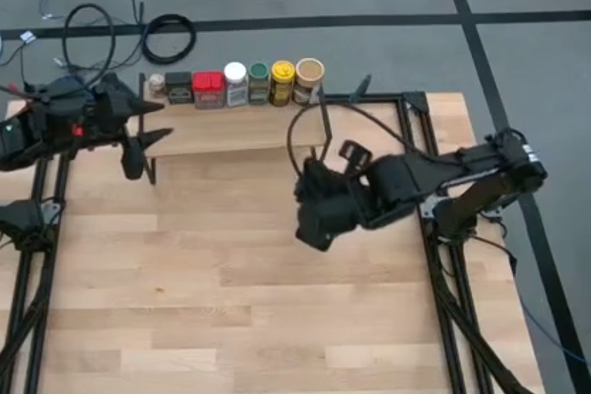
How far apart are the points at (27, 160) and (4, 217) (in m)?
0.245
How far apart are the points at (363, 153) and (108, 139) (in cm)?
42.1
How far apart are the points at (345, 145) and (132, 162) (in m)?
0.345
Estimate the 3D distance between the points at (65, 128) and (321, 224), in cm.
40.1
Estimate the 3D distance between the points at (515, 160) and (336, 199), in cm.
24.7
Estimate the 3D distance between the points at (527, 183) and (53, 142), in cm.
71.6
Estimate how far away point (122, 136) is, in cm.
76.1
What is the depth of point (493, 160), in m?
0.604
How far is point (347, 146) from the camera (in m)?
0.733
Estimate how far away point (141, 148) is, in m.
0.740
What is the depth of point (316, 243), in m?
0.727
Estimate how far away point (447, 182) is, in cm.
58.7
